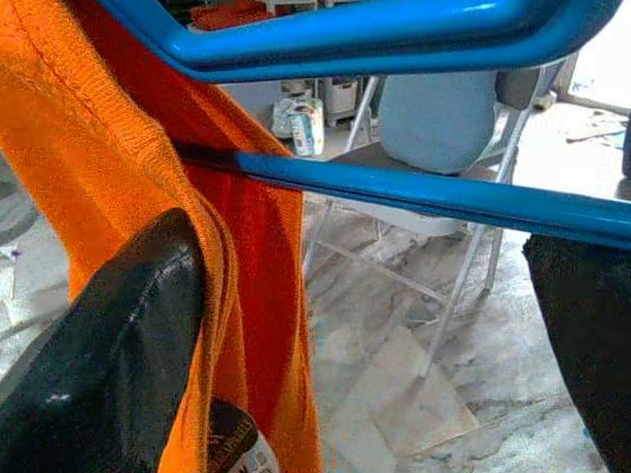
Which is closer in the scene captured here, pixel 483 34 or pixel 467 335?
pixel 483 34

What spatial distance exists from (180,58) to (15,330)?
1.355 m

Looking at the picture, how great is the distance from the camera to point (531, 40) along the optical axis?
61 millimetres

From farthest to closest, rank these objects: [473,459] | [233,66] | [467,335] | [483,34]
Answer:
1. [467,335]
2. [473,459]
3. [233,66]
4. [483,34]

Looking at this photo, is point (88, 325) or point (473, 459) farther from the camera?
point (473, 459)

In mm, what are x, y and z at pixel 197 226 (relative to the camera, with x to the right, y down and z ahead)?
(-21, -2, 85)

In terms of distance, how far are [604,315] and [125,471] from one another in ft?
0.236

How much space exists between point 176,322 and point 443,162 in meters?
1.029

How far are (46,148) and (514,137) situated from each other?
1.011 meters

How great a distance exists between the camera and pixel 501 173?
0.999 m

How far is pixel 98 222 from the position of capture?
139mm

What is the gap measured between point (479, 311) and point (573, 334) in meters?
1.211

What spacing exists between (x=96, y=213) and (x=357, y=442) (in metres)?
0.944

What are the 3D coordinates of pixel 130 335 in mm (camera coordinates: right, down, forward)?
(-24, 13, 64)

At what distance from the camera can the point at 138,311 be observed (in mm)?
66

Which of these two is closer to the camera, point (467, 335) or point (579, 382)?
point (579, 382)

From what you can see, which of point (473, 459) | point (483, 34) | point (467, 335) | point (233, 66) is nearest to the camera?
point (483, 34)

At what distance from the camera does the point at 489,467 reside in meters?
0.928

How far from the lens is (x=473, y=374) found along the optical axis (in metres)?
1.072

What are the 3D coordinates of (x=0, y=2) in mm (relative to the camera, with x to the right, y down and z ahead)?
(-61, -45, 93)

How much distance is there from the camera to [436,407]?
1.016 m

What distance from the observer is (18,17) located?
0.298 ft

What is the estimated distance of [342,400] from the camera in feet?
3.394
